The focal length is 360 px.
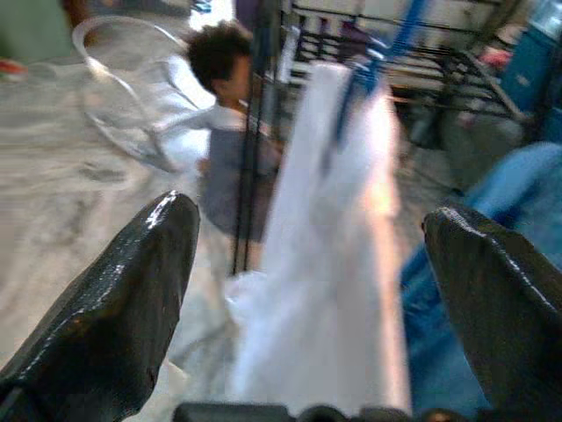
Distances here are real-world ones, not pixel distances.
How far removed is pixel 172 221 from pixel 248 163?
697mm

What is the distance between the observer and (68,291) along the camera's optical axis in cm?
6.6

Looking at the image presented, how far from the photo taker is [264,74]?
697 mm

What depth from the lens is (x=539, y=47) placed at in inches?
33.82

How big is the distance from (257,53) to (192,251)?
658 mm

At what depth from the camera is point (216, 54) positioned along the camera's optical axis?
0.87 metres

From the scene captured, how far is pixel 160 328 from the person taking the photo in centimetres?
7.6

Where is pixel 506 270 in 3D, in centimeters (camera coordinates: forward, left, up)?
(6.9, -4.4, -1.2)

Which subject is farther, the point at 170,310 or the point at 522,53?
the point at 522,53

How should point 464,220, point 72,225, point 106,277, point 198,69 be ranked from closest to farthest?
point 106,277 → point 464,220 → point 198,69 → point 72,225

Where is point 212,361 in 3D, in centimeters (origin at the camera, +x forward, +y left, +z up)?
(83.4, 15.9, -35.8)

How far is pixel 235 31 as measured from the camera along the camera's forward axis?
87.4 centimetres

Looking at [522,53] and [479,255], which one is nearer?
[479,255]

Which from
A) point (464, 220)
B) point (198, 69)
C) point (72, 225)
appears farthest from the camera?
point (72, 225)

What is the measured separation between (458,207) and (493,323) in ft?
0.12

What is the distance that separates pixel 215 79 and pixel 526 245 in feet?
3.00

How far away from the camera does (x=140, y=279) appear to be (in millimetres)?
66

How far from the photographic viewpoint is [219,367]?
2.716 ft

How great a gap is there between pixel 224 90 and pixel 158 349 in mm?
909

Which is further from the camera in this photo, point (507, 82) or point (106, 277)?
point (507, 82)

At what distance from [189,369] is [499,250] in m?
0.87

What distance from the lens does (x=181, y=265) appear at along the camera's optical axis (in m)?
0.09

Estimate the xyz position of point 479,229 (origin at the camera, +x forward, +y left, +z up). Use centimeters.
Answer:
(8.0, -4.5, -0.5)
